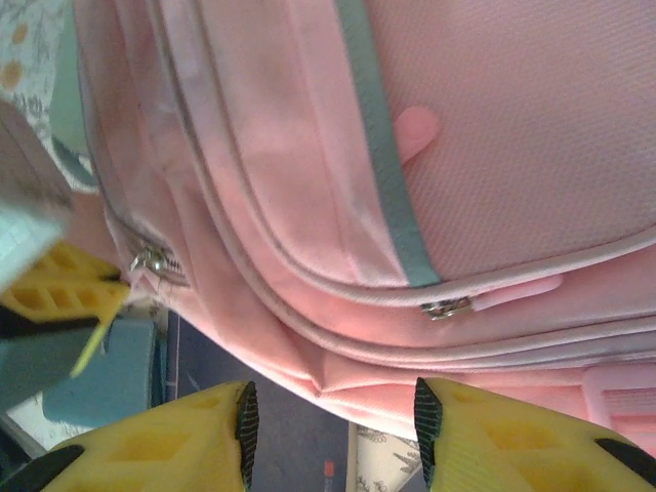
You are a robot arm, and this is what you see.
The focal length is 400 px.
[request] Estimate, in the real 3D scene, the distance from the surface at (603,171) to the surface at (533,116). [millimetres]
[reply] approx. 25 mm
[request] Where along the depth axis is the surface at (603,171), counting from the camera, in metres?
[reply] approx. 0.113 m
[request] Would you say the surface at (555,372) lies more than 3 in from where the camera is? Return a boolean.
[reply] true
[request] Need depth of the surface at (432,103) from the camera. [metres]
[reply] approx. 0.128 m
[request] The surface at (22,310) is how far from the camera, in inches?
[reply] approx. 5.0 in
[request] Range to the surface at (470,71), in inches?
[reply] approx. 5.0 in
